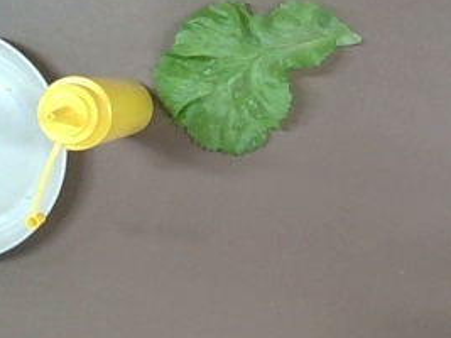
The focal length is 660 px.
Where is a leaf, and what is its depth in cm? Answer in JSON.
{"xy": [240, 70], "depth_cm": 54.0}
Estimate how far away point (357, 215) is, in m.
0.56
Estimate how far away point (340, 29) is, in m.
0.54
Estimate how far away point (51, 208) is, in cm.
54.7
